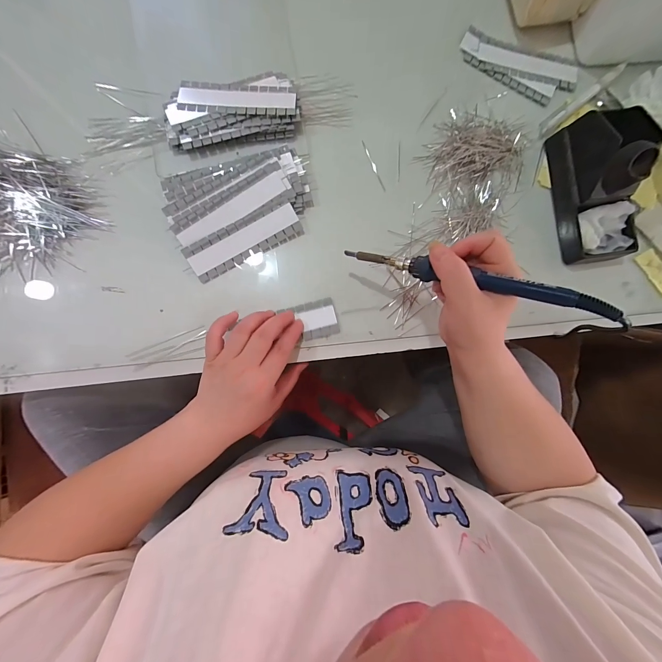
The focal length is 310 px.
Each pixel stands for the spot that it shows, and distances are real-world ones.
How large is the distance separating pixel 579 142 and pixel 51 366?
62.0 centimetres

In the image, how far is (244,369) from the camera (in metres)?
0.290

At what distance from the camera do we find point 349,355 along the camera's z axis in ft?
1.151

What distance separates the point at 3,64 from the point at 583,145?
62.5 cm

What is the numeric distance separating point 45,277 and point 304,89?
352 millimetres

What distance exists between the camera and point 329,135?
1.161 ft

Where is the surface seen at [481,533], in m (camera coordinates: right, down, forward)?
(0.116, 0.156, 0.236)

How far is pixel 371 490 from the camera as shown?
0.276m

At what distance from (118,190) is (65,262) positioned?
0.313 ft

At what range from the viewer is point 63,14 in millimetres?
339

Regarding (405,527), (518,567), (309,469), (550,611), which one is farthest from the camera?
(309,469)

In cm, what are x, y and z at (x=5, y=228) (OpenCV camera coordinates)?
(-34.0, -10.7, 32.0)

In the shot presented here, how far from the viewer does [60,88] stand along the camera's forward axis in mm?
332

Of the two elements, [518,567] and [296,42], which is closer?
[518,567]

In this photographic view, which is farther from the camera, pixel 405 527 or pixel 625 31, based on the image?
pixel 625 31

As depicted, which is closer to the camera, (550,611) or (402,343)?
(550,611)

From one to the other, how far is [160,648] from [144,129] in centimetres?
44.6

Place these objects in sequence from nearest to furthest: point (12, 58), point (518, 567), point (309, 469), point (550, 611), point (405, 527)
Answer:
1. point (550, 611)
2. point (518, 567)
3. point (405, 527)
4. point (309, 469)
5. point (12, 58)

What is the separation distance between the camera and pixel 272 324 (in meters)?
0.308

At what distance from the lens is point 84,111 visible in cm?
33.3

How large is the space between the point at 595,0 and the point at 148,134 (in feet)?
1.735

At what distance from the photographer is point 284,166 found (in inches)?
12.94

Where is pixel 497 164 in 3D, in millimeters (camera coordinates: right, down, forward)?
(197, -197, 363)
